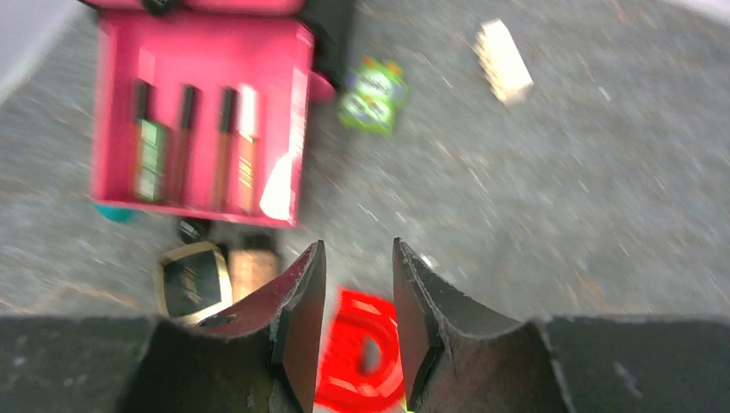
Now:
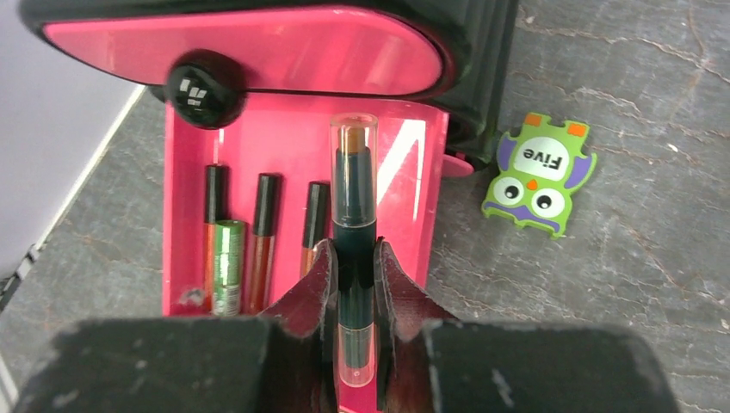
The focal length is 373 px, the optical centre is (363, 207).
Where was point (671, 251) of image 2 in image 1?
[447, 138]
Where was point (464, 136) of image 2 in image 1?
[324, 57]
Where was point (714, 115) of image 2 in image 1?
[464, 65]
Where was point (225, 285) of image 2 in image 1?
[154, 170]
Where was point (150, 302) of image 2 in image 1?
[63, 221]
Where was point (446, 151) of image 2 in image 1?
[313, 70]
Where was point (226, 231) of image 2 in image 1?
[155, 126]
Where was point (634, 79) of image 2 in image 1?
[426, 45]
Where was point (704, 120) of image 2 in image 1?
[460, 67]
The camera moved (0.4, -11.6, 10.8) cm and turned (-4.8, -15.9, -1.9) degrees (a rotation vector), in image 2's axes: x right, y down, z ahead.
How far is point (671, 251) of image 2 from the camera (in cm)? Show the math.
Match in image 1: (447, 138)
Lens distortion: small
Without the rotation = (447, 138) rotated by (4.8, 15.9, 1.9) degrees = (573, 100)
Disparity in y = 100 − 251 = -151 px
Pixels from centre = 100 − 207 = -107 px
Depth = (focal length × move down − pixels from centre × move ahead) / disparity = (373 × (-11.6) − (-107) × 10.8) / (-151) = (-4326.8 − (-1155.6)) / (-151) = -3171.2 / (-151) = 21.0 cm
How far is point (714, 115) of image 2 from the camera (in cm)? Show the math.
Match in image 1: (464, 65)
Lens distortion: small
Without the rotation = (464, 65) rotated by (4.8, 15.9, 1.9) degrees = (601, 12)
Disparity in x = 601 − 714 = -113 px
Pixels from centre = 601 − 363 = 238 px
Depth = (focal length × move right − pixels from centre × move ahead) / disparity = (373 × 0.4 − 238 × 10.8) / (-113) = (149.2 − 2570.4) / (-113) = -2421.2 / (-113) = 21.4 cm
